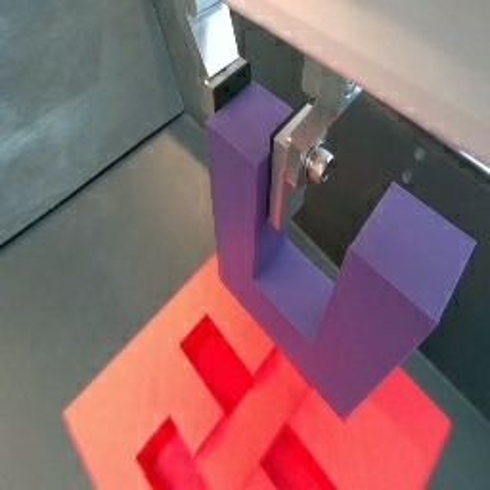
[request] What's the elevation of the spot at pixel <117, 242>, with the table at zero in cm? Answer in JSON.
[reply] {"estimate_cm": 0.0}
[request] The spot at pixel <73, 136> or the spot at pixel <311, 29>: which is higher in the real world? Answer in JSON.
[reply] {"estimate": "spot at pixel <311, 29>"}
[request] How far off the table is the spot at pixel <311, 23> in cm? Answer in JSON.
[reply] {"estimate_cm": 28.1}
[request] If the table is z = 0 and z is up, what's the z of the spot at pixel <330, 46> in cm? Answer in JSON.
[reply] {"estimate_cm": 27.9}
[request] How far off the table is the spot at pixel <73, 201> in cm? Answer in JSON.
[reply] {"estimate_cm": 0.0}
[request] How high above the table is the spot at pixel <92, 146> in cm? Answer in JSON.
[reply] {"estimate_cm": 2.3}
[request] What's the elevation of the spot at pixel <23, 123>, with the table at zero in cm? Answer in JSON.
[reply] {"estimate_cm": 6.3}
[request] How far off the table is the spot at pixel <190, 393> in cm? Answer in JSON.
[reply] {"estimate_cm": 5.3}
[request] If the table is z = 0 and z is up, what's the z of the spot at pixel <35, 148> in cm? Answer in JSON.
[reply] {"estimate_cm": 4.5}
